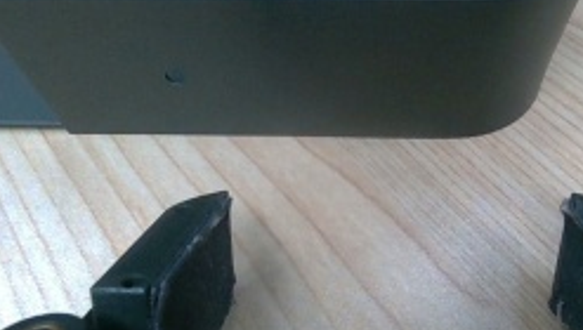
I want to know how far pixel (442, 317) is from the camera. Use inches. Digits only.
3.8

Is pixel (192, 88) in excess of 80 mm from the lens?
Yes

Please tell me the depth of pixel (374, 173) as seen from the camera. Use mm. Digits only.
118

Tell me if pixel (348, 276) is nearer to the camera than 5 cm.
No

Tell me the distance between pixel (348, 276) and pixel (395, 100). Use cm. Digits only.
3.9

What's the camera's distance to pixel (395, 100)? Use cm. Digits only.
10.9

